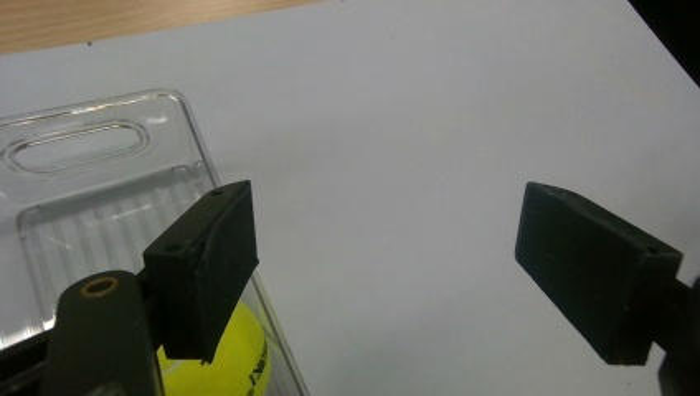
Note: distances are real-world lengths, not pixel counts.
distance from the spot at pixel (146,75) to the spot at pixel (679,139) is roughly 52.3 centimeters
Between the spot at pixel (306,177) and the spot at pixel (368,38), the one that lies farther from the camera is the spot at pixel (368,38).
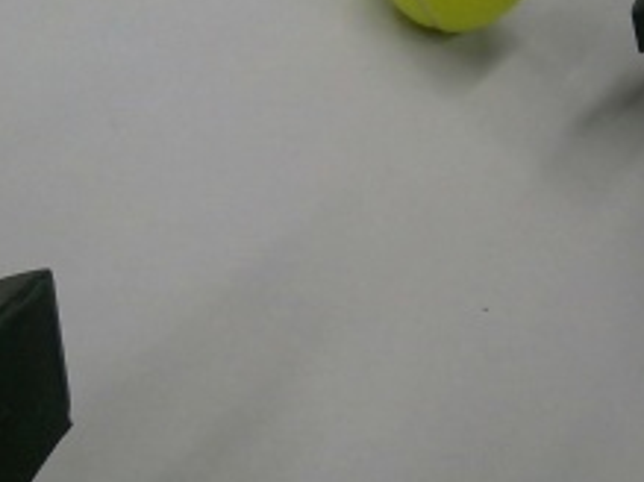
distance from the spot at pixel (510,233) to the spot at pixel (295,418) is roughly 11.3 centimeters
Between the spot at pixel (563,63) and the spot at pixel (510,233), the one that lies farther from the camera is the spot at pixel (563,63).
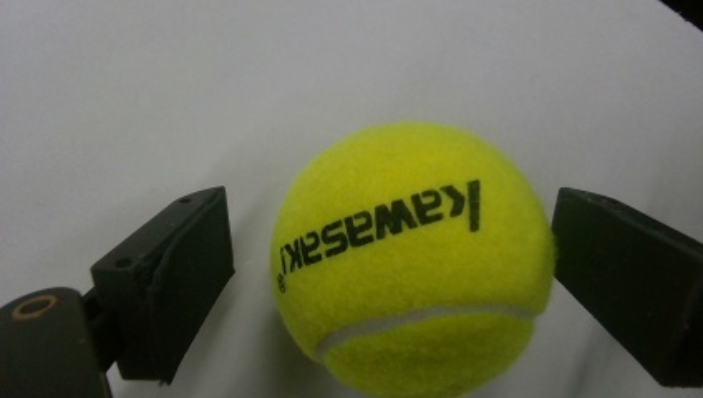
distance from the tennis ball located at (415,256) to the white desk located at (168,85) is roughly 11.1 centimeters
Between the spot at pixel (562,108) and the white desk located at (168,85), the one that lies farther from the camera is the spot at pixel (562,108).
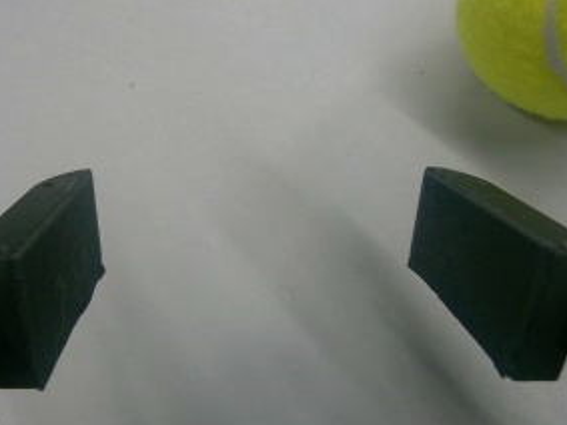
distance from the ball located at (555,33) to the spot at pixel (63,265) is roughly 11.5 centimeters
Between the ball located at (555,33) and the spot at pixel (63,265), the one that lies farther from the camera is the ball located at (555,33).
